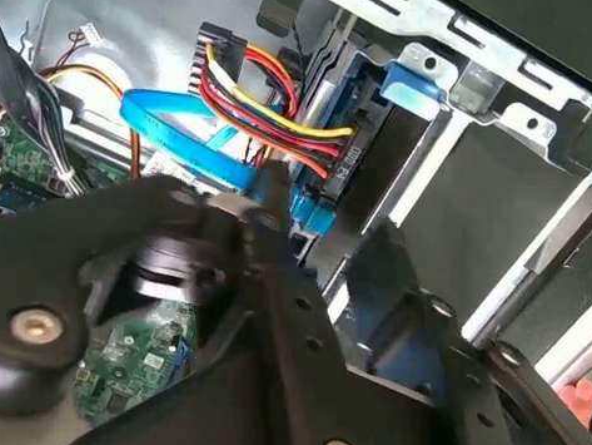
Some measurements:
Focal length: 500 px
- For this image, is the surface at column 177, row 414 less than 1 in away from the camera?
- no
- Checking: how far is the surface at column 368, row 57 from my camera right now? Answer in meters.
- about 0.147 m
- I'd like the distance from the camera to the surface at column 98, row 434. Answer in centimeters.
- about 5.9 cm
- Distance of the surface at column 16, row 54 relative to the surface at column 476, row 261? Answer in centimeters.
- about 19.5 cm
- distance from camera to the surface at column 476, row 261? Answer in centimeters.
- about 20.4 cm
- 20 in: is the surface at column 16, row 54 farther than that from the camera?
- no
